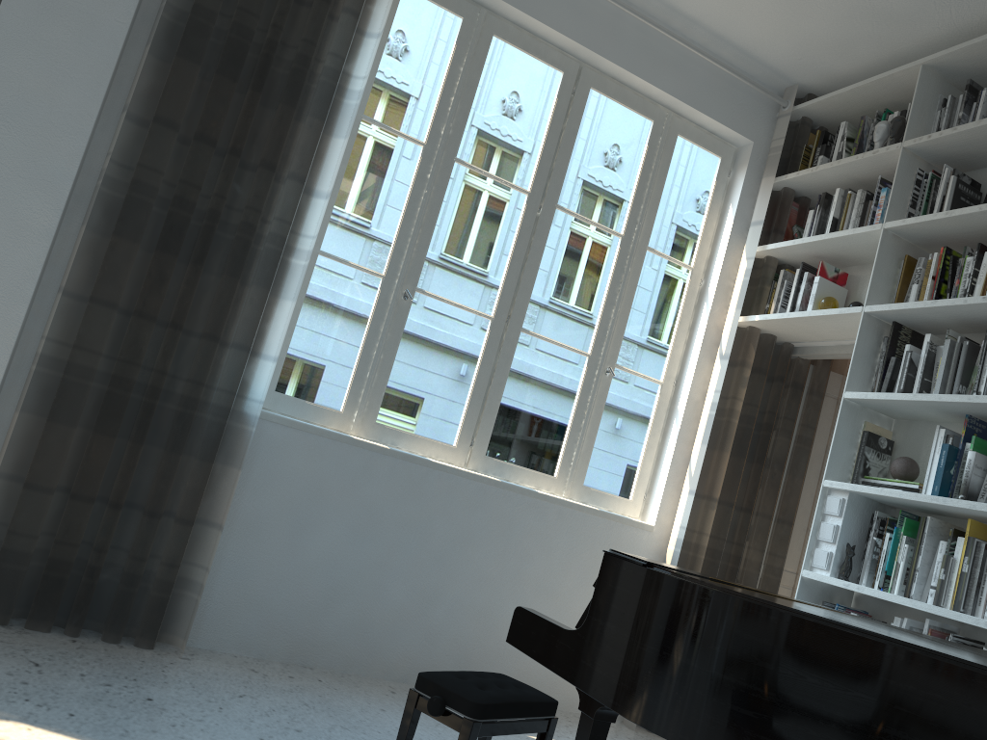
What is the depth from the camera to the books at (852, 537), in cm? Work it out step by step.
Edge pixels: (858, 495), (822, 575)
Physical size parallel to the image plane: about 34.9 cm
Size in pixels = sqrt((858 - 822)^2 + (575 - 495)^2) = 88 px
Focal length: about 850 px
Depth = focal length * physical size / size in pixels = 850 * 34.9 / 88 = 337.1 cm
